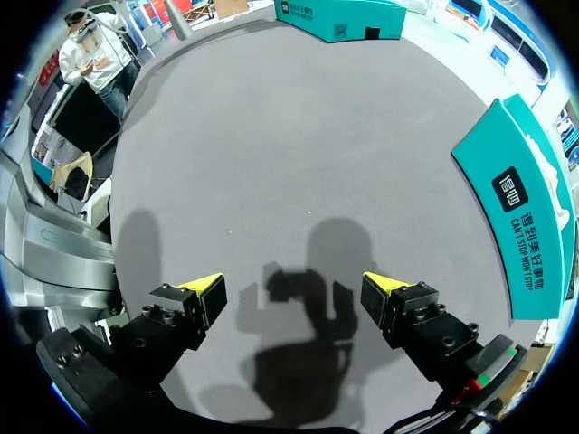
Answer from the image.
Prompt: I'd like to know the distance between the point at <385, 62> and the point at <134, 223>.
A. 25.8 centimetres B. 40.0 centimetres C. 96.3 centimetres D. 62.1 centimetres
Response: D

Prompt: For this photo, is the point at <323, 177> or the point at <385, 62> closer to the camera?
A. the point at <385, 62> B. the point at <323, 177>
Response: B

Prompt: Tell me the distance from the viewpoint to the point at <319, 226>.
A. 11.2 centimetres B. 22.0 centimetres
Response: B

Prompt: How far is it from the point at <323, 177> over to the point at <349, 217>?
A. 2.1 centimetres B. 6.0 centimetres C. 3.6 centimetres
Response: B

